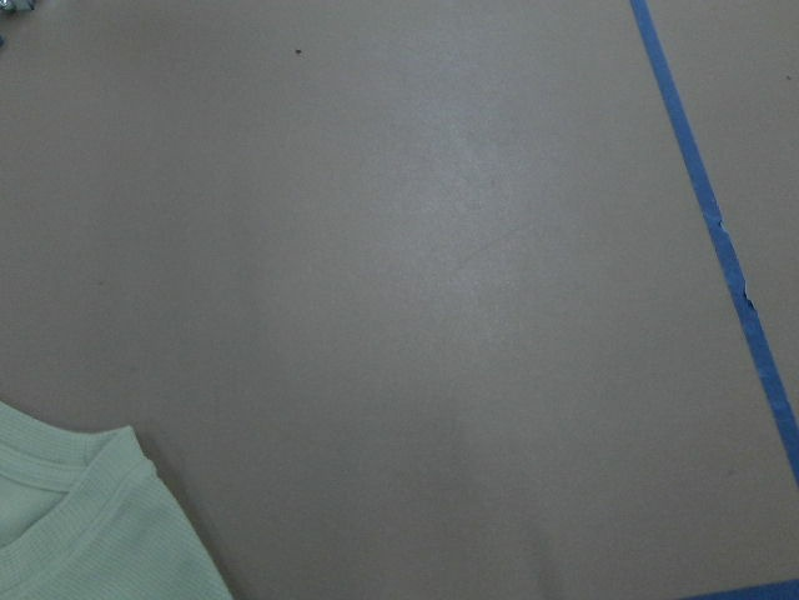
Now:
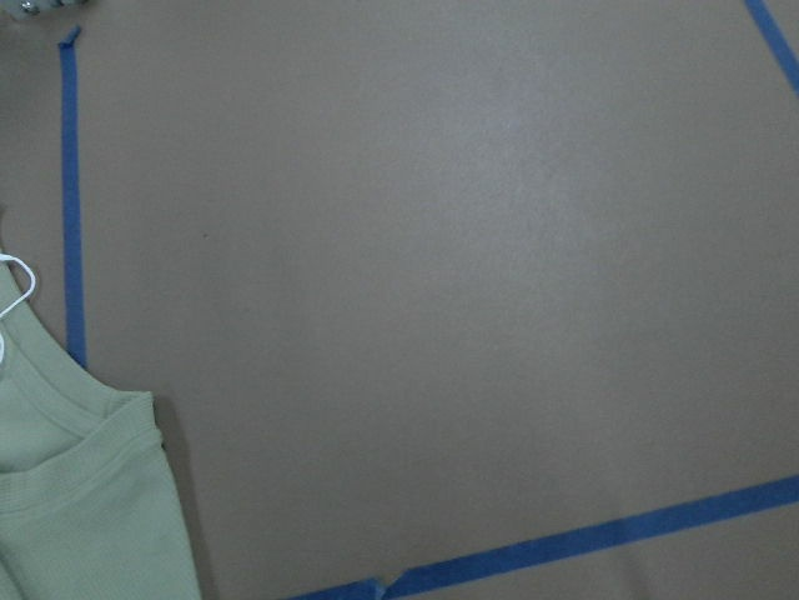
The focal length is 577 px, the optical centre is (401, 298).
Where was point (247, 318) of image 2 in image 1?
[129, 377]
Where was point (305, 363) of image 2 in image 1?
[181, 433]
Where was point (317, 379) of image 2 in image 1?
[191, 452]
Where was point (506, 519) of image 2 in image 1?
out of view
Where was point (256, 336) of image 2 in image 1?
[135, 398]
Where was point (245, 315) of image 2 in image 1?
[127, 374]
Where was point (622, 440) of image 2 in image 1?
[486, 549]
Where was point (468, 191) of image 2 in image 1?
[375, 272]
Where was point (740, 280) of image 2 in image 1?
[622, 397]
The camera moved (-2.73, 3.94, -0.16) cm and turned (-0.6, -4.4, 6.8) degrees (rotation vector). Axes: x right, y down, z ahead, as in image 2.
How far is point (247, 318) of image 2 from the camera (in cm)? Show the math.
In image 1: (129, 377)
Lens distortion: small
Corrected for the turn = (129, 377) rotated by (0.6, 4.4, -6.8) degrees = (192, 396)
Disparity in y = 396 − 318 = 78 px
Pixels from centre = 396 − 298 = 98 px
Depth = (focal length × move down − pixels from centre × move ahead) ÷ disparity = (577 × 3.94 − 98 × (-0.16)) ÷ 78 = (2273.38 − (-15.68)) ÷ 78 = 2289.06 ÷ 78 = 29.3 cm
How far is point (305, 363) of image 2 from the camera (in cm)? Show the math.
In image 1: (181, 433)
Lens distortion: small
Corrected for the turn = (181, 433) rotated by (0.6, 4.4, -6.8) degrees = (247, 445)
Disparity in y = 445 − 363 = 82 px
Pixels from centre = 445 − 298 = 147 px
Depth = (focal length × move down − pixels from centre × move ahead) ÷ disparity = (577 × 3.94 − 147 × (-0.16)) ÷ 82 = (2273.38 − (-23.52)) ÷ 82 = 2296.9 ÷ 82 = 28.0 cm
